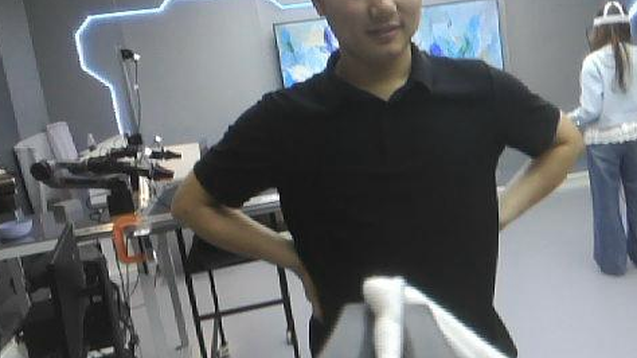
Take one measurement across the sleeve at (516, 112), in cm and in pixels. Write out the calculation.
Physical size ~ 8.7 cm
Opposite edges: (501, 134), (531, 92)
Apparent size = sqrt((531 - 501)**2 + (134 - 92)**2) = 52 px
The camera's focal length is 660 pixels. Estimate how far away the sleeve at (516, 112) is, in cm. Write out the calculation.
Distance from the camera = focal length * physical size / apparent size = 660 * 8.7 / 52 = 110.4 cm
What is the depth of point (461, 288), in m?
1.088
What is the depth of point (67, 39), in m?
5.659
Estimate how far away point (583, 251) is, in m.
4.366
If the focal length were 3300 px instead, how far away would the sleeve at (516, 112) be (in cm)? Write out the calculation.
Distance from the camera = focal length * physical size / apparent size = 3300 * 8.7 / 52 = 552.1 cm
